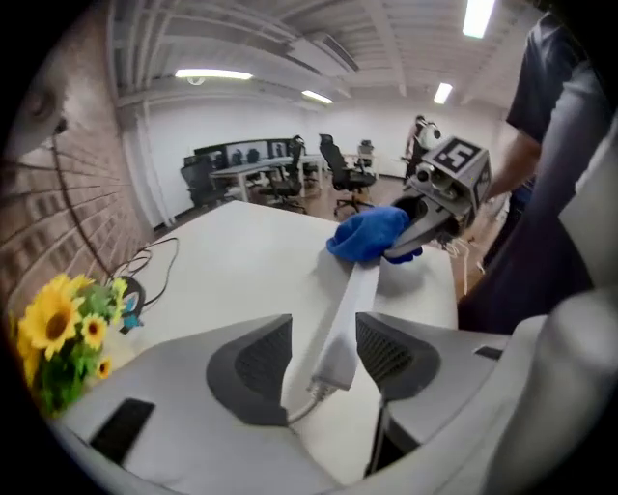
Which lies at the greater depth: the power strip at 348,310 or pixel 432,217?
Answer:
Pixel 432,217.
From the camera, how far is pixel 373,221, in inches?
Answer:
6.6in.
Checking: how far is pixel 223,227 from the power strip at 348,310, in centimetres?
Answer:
43.4cm.
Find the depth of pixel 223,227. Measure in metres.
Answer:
0.397m.
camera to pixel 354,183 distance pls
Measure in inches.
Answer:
72.8in.
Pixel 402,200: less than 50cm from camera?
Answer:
Yes.
